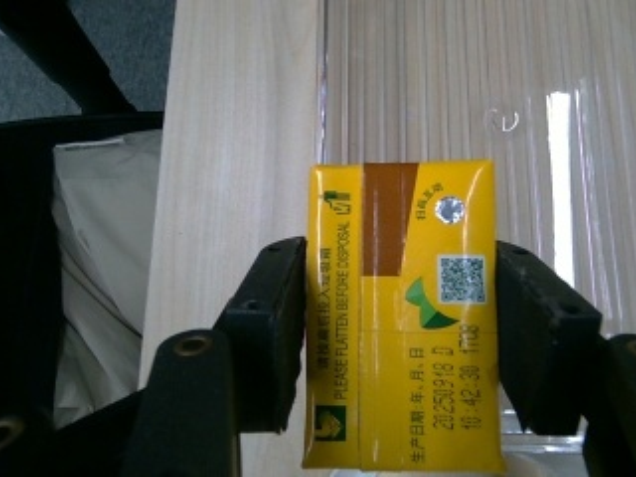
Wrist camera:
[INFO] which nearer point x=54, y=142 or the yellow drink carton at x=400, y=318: yellow drink carton at x=400, y=318
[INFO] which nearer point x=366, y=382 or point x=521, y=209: point x=366, y=382
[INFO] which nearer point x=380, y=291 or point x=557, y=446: point x=380, y=291
